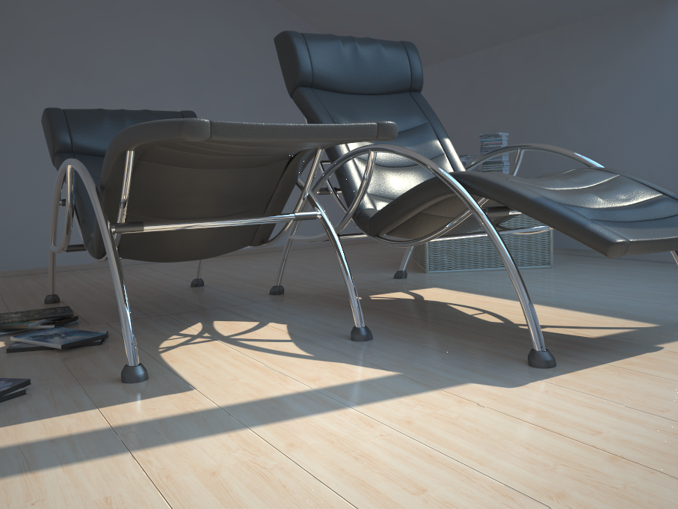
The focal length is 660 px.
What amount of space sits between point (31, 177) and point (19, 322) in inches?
94.3

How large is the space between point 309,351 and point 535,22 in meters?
3.29

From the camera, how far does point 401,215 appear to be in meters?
2.42

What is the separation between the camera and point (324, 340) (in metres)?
2.25

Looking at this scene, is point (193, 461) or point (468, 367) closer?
point (193, 461)

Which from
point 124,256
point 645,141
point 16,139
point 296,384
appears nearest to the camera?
point 296,384

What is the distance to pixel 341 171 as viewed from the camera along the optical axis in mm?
2777

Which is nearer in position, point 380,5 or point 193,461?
point 193,461

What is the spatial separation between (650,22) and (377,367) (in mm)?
3069

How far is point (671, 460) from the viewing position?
1195mm

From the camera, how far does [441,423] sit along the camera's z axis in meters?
1.43

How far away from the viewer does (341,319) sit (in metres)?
2.59

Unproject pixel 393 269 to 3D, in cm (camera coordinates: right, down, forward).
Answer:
(34, 9, 412)

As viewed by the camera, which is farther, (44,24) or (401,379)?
(44,24)

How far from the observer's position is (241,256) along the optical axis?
5368mm

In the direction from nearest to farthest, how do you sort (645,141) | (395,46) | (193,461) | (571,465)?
(571,465)
(193,461)
(395,46)
(645,141)

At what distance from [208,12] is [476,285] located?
3.30m

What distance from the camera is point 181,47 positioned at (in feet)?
16.9

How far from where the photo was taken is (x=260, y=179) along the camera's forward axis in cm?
236

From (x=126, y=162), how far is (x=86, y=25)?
133 inches

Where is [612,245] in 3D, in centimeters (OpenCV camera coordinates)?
(70, -2, 171)

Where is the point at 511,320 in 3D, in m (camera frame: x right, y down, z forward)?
(0.64, 0.24, 2.45)

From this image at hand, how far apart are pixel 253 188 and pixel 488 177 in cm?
84
